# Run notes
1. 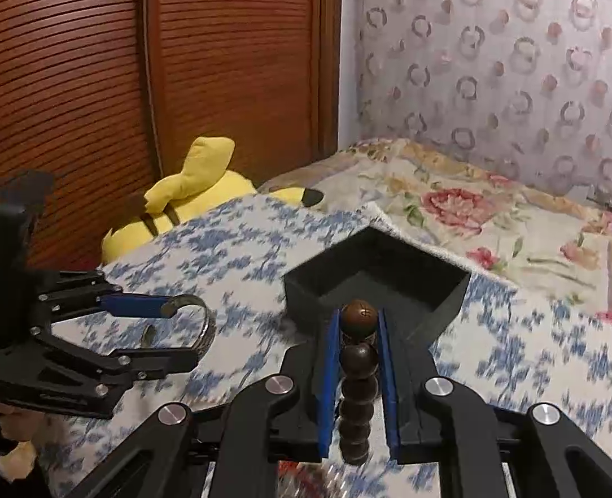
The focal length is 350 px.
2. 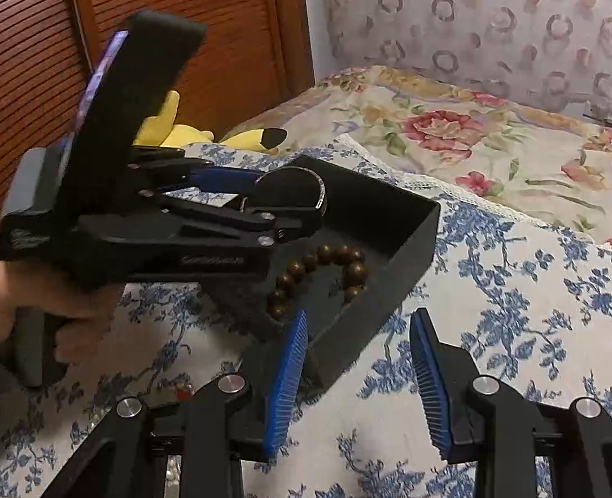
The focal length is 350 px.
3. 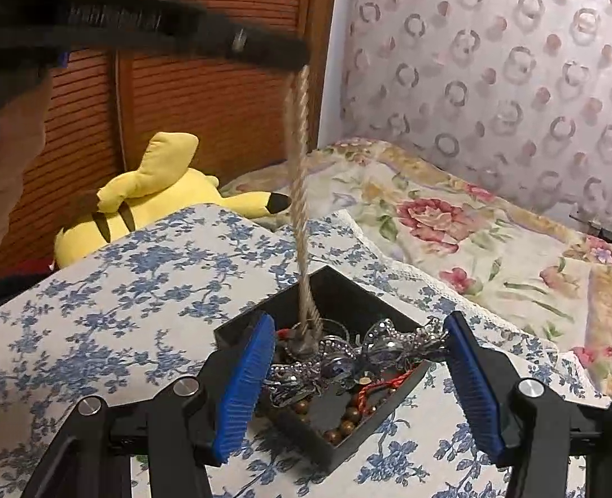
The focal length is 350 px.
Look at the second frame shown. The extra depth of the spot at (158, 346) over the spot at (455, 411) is 169mm.
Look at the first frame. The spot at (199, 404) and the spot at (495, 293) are 330mm apart.
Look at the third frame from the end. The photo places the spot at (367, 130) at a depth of 2327mm.
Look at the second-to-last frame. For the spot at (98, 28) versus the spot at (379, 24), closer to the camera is the spot at (98, 28).
